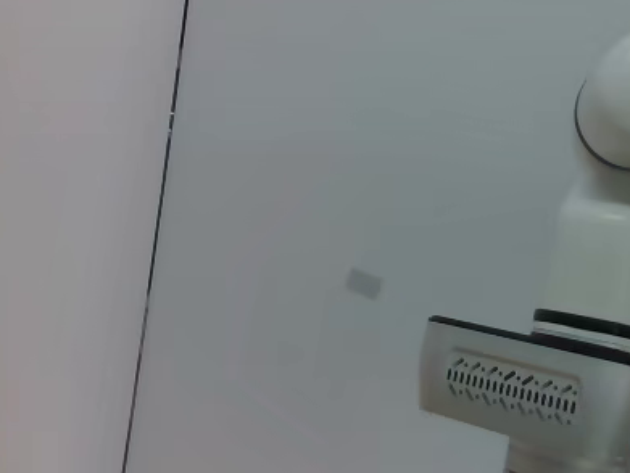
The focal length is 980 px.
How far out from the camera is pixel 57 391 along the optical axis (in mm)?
769

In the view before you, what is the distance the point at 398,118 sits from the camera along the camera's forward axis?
846mm

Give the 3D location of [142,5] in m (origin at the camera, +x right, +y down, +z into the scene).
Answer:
(-0.143, -0.192, 0.823)

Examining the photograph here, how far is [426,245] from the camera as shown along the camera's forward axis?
32.96 inches

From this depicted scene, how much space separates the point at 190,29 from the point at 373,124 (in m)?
0.190

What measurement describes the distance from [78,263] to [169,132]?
0.576 feet

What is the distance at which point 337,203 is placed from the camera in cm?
85.7

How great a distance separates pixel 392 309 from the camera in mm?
842

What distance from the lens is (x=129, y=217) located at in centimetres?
84.3

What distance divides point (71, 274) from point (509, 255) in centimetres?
35.7

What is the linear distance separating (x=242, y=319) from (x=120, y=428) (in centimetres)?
14.7

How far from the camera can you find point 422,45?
843mm

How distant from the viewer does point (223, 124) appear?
2.895 feet

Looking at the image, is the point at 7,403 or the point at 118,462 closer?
the point at 7,403

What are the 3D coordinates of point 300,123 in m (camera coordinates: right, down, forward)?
(-0.013, -0.100, 0.866)

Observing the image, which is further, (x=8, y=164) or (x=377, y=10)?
(x=377, y=10)

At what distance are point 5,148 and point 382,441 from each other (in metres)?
0.395

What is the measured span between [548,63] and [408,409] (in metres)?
0.314

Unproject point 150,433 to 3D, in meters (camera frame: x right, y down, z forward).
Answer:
(-0.149, 0.179, 0.886)

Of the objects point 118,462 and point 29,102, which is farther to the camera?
point 118,462

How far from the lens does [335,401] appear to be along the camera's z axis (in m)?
0.849
